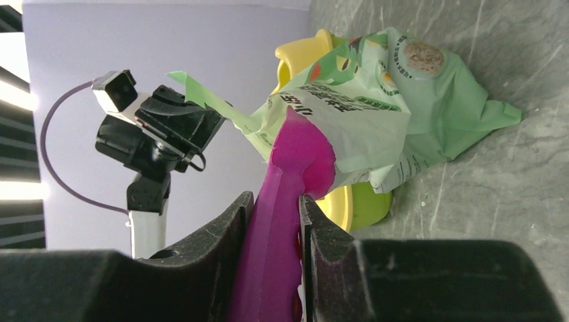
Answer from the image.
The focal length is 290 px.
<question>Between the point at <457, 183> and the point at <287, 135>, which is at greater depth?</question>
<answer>the point at <457, 183></answer>
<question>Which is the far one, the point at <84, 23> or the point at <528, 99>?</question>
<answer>the point at <84, 23></answer>
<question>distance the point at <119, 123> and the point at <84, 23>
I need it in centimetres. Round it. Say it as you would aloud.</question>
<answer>sixty-eight centimetres</answer>
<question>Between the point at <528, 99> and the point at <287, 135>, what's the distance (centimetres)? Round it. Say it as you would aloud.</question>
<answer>nineteen centimetres</answer>
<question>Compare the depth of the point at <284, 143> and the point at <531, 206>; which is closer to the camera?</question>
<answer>the point at <284, 143></answer>
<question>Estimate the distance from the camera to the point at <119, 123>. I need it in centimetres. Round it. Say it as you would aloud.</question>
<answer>forty-four centimetres</answer>
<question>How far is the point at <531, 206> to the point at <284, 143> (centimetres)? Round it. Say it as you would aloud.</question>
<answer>twenty centimetres</answer>
